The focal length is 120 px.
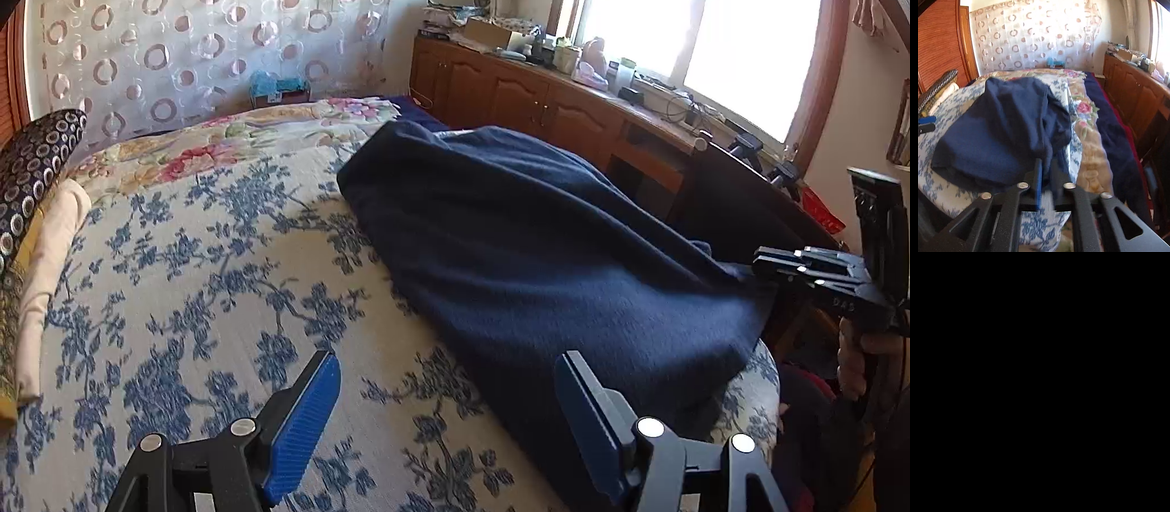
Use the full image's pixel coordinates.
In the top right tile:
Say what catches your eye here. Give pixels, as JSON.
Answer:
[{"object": "navy garment", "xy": [1000, 132]}]

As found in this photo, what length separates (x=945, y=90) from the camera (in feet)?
1.629

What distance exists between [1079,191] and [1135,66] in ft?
5.423

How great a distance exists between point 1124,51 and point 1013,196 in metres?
1.802

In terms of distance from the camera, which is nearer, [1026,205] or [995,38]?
[1026,205]

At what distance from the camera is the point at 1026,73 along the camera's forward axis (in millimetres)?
1371

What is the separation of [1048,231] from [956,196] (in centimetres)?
18.9

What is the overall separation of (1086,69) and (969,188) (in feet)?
7.222

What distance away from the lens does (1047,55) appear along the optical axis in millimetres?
1823

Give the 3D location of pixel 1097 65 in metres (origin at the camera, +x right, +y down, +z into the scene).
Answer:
(0.933, -1.063, 1.762)

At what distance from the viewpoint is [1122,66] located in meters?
1.118

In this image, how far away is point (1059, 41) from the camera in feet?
5.280

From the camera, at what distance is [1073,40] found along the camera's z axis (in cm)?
155.6

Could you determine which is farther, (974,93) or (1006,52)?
(1006,52)

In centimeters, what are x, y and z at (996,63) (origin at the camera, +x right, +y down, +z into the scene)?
(-91.9, -122.5, 198.7)

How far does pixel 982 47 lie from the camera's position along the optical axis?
5.732 ft

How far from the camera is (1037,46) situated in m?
1.721

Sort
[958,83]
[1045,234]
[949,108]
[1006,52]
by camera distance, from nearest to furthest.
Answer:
[1045,234] → [949,108] → [958,83] → [1006,52]
